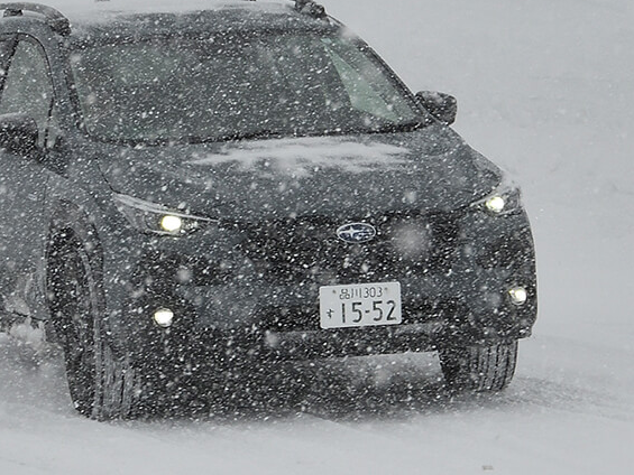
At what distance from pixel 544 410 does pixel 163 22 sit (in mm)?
3330

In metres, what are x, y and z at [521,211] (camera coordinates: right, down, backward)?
(0.83, -0.11, -19.28)

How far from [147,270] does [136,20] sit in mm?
3455

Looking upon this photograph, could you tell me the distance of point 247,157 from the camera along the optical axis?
62.8ft

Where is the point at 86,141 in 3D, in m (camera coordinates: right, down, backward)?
(-0.95, -0.40, -19.66)

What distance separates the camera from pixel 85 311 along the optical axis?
1894cm

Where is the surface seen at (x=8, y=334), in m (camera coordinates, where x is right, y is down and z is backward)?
(-1.39, 0.44, -21.50)

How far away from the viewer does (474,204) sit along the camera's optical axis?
62.1ft

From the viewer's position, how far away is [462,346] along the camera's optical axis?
18988 millimetres

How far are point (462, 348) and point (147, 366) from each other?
1.62 m

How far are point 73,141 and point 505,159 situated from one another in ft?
42.2

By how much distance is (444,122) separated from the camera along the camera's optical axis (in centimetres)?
2124

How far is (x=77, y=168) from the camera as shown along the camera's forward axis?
762 inches

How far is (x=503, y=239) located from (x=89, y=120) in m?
2.06

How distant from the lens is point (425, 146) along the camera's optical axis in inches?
783

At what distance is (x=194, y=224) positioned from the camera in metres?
18.3

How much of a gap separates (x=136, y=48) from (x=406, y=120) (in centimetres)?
124

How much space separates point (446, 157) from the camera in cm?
1957
